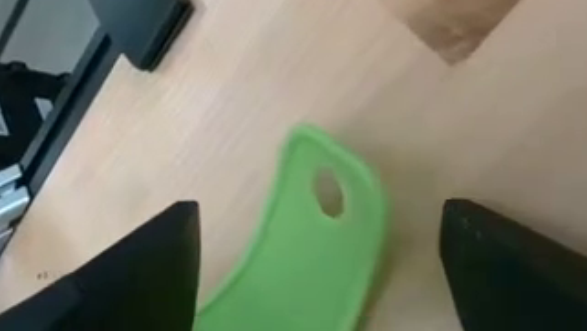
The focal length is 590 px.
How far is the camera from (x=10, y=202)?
0.224 m

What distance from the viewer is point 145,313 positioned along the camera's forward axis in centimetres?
7.3

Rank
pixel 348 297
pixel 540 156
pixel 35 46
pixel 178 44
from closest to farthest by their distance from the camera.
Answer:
pixel 540 156 < pixel 348 297 < pixel 178 44 < pixel 35 46

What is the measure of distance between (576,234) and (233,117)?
8.5 centimetres

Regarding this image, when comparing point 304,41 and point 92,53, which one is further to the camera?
point 92,53

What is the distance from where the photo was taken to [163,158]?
0.170m

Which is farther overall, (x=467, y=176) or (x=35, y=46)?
(x=35, y=46)

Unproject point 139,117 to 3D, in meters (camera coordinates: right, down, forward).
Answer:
(-0.047, -0.015, 0.180)

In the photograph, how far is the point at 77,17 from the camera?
1567mm

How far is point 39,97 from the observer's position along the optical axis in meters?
0.425

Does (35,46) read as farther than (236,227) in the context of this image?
Yes

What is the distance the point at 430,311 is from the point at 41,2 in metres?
1.856

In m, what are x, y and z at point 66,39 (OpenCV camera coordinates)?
(-0.629, -0.350, 1.587)

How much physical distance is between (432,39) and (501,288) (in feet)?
0.176

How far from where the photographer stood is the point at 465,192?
4.43 inches

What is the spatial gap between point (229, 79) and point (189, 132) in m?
0.020

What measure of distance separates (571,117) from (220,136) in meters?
0.085

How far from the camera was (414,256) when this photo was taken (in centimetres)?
11.8

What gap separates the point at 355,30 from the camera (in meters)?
0.131

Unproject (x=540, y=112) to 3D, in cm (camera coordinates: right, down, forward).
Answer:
(4.3, -0.9, 10.5)

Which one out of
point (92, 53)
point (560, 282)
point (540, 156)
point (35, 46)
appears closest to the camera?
point (560, 282)

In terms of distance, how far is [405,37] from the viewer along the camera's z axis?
0.123 metres

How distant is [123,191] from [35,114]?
0.268 m
